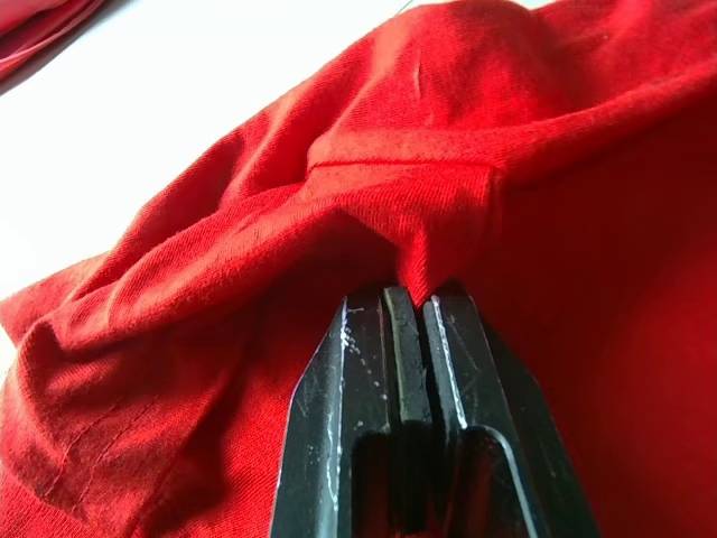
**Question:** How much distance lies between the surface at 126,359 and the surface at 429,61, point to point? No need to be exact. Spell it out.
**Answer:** ninety-three millimetres

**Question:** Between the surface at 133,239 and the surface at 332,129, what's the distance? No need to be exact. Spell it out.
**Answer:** fifty-three millimetres

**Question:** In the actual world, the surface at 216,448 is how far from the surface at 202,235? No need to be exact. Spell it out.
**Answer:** forty-five millimetres

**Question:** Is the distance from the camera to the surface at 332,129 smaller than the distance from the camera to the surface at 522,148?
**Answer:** nope

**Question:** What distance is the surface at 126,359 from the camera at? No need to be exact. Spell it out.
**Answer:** ninety-one millimetres

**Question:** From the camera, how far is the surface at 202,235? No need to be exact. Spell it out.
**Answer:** ninety-four millimetres

